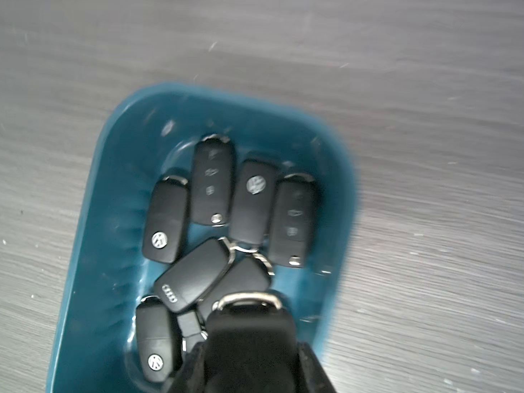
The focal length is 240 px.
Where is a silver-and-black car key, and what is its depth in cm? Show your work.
Pixel: (157, 335)
Opposite edges: (137, 342), (180, 337)
Size in the image = sqrt((180 - 137)^2 + (342 - 337)^2) = 43 px
Physical size: about 3.6 cm
Distance = focal length * physical size / size in the image = 240 * 3.6 / 43 = 20.1 cm
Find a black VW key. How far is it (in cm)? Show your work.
Pixel: (253, 195)
Opposite edges: (233, 199), (270, 207)
Size in the image = sqrt((270 - 233)^2 + (207 - 199)^2) = 38 px
Physical size: about 2.9 cm
Distance = focal length * physical size / size in the image = 240 * 2.9 / 38 = 18.3 cm
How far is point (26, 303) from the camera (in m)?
0.243
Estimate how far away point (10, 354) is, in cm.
24.7
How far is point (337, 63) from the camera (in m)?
0.197
